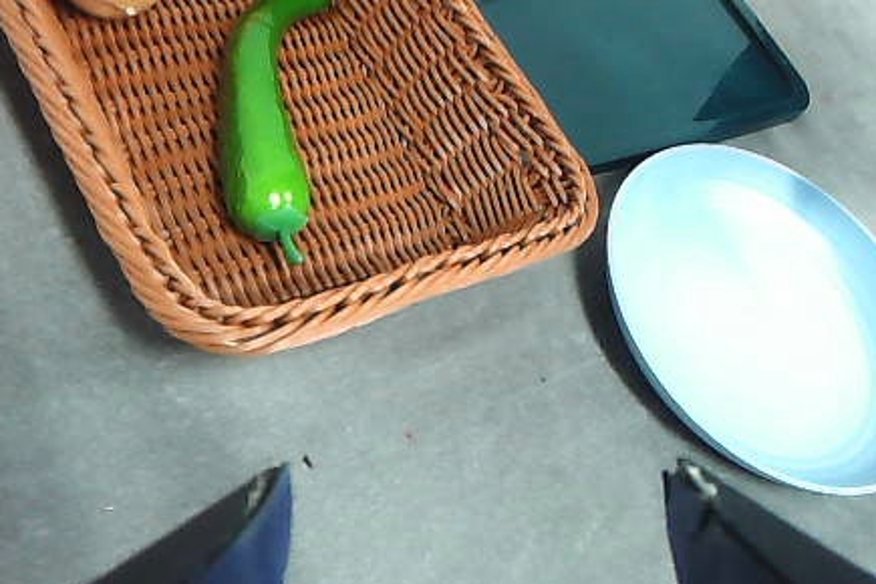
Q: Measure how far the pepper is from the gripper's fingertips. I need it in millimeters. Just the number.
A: 263
